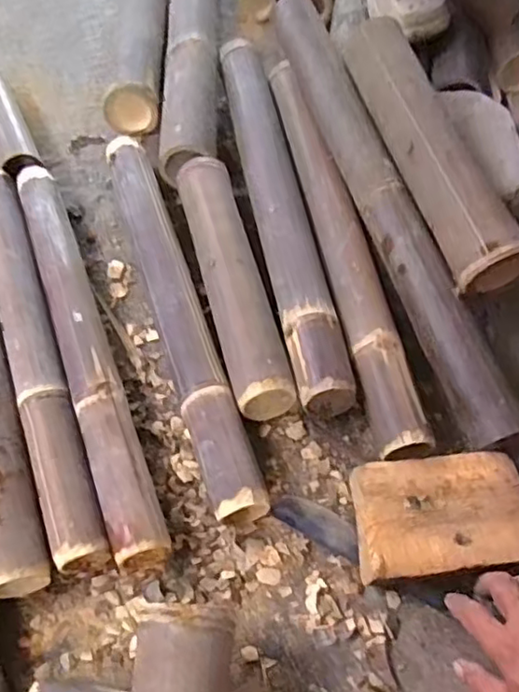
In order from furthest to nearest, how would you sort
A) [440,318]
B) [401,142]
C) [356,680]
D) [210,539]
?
[401,142]
[440,318]
[210,539]
[356,680]

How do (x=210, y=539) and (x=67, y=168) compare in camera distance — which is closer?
(x=210, y=539)

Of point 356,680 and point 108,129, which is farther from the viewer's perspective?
point 108,129

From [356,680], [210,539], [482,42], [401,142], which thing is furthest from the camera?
[482,42]

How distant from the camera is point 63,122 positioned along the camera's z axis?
0.95m

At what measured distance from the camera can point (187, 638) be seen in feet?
1.50

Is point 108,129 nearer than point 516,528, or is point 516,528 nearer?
point 516,528

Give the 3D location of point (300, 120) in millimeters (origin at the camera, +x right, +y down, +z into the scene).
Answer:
(53, -295, 858)

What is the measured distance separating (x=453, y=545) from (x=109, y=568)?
333 millimetres

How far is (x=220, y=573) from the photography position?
59.1 cm

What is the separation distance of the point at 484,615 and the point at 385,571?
0.09 metres

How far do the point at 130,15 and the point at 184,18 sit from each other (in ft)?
0.26

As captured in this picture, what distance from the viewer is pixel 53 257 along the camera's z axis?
0.74 m

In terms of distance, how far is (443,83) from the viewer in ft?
2.94

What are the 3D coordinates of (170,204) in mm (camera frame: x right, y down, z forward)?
(-119, -185, 846)

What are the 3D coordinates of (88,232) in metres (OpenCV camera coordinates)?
(-0.229, -0.148, 0.839)

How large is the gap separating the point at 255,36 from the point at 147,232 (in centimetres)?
46.6

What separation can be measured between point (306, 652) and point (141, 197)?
1.836ft

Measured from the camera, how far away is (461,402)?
647 millimetres

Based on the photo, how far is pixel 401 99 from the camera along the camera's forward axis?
748 mm

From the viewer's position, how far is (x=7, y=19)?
1.09 m

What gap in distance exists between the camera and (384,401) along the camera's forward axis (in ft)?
2.08

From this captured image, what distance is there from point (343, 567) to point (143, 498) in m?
0.21
